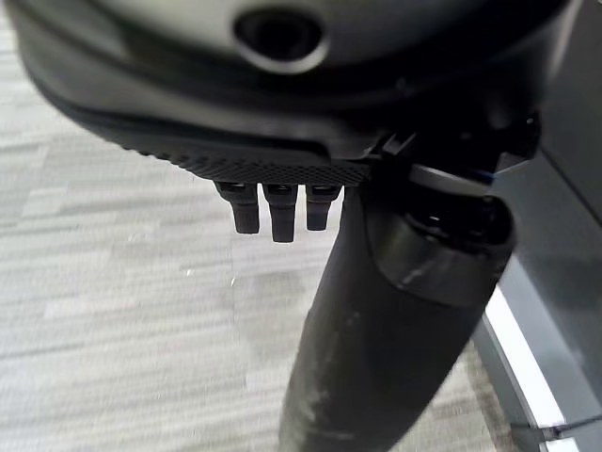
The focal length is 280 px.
- How far does the camera sit from the spot at pixel 386,390 (centimetres)? No need to be exact. Write numbers in words.
- eight centimetres
- What's the depth of the spot at pixel 23,181 in this frame (centimetres)? No need to be exact. Write numbers in words.
- seventy-five centimetres
- Find the depth of the spot at pixel 262,169. Answer in centimetres. No need to be exact. Write numbers in words.
- eight centimetres
- Find the distance between the spot at pixel 222,235 and the camera. Answer in centimetres. No need to be exact. Write numbers in words.
- sixty-nine centimetres
- Along the viewing direction, how far away is the spot at pixel 233,274 (centimetres)? No need to be exact. Write numbers in words.
- sixty-four centimetres
- Find the depth of the spot at pixel 486,410. Answer in centimetres. No need to be exact. Write numbers in words.
- fifty-four centimetres
- What is the depth value of the spot at pixel 209,162 (centimetres)? No need to be exact. Write numbers in words.
- seven centimetres
